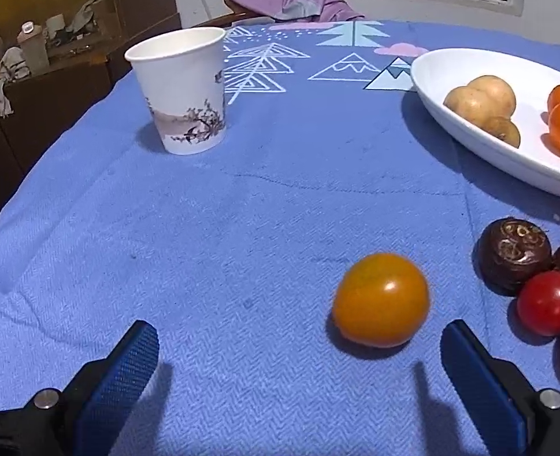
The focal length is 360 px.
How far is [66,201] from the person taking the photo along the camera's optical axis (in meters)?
0.224

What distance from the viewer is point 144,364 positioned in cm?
10.2

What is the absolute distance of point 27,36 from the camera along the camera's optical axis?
79.6cm

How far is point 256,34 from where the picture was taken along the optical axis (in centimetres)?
48.6

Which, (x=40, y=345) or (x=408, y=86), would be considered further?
(x=408, y=86)

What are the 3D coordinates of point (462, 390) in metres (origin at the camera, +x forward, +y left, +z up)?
(0.088, -0.054, -0.048)

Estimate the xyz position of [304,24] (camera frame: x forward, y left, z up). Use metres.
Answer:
(0.497, -0.035, 0.321)

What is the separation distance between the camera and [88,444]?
0.206 feet

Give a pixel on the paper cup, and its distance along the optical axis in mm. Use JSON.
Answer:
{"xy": [182, 95], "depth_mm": 223}

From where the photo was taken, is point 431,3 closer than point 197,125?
No

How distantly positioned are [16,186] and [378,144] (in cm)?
145.8

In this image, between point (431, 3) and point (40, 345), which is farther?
point (431, 3)

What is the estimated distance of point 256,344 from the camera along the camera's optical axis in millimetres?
145

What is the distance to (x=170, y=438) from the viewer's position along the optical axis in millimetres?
116

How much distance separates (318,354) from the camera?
14.0 cm

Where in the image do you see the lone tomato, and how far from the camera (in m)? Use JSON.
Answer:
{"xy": [381, 300], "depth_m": 0.117}

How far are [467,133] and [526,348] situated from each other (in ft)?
0.439

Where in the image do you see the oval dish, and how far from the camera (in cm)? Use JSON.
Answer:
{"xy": [443, 77], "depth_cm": 28.8}

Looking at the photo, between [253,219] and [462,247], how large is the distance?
0.381ft

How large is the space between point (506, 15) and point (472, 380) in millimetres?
1531
